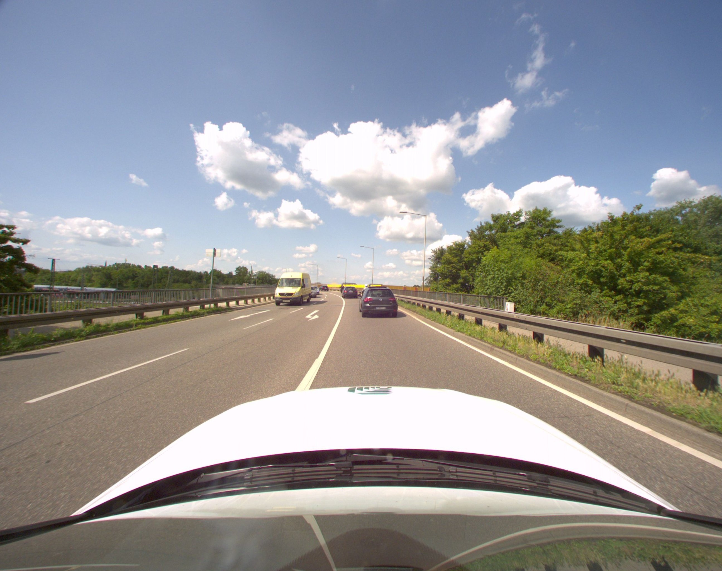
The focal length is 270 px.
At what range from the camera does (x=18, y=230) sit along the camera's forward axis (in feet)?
40.8

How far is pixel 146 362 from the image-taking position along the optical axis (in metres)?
5.39

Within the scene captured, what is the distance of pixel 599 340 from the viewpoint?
410cm

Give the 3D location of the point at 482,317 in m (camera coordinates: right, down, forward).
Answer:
(3.27, 0.93, 7.56)

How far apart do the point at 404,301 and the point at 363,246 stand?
32020 mm

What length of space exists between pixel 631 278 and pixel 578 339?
32.1 feet

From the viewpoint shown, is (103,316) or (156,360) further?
(103,316)

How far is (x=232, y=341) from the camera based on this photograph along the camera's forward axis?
7420 millimetres

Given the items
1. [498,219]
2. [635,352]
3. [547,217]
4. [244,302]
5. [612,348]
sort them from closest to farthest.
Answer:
1. [635,352]
2. [612,348]
3. [244,302]
4. [547,217]
5. [498,219]

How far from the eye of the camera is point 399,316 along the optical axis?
12.7m

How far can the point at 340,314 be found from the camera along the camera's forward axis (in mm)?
14076

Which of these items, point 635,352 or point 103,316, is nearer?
point 635,352

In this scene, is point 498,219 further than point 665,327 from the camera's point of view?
Yes

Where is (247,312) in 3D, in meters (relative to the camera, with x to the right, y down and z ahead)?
(-6.78, 1.62, 15.44)

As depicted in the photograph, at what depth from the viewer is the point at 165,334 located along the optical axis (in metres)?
8.61

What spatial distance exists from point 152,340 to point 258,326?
3.11m

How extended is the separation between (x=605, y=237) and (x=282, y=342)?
14.4m

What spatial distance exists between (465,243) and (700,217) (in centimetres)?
9026

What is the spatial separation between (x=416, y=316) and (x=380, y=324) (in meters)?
3.46

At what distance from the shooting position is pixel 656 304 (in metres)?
10.7

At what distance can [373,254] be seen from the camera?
51.5m

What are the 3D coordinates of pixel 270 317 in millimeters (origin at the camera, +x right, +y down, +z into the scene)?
(-4736, 1614, 13353)

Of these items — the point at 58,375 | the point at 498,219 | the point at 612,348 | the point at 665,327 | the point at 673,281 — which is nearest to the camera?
the point at 612,348
